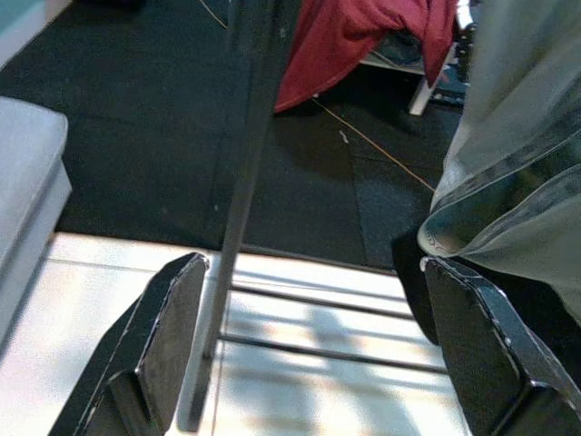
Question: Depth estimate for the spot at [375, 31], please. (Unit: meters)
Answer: 1.127 meters

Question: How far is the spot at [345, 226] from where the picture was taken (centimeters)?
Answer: 102.6 centimeters

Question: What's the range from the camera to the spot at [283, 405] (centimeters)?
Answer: 71.3 centimeters

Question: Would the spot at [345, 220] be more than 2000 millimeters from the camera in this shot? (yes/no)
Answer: No

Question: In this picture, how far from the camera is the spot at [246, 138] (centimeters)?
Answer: 33.1 centimeters

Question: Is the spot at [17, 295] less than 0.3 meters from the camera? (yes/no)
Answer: No

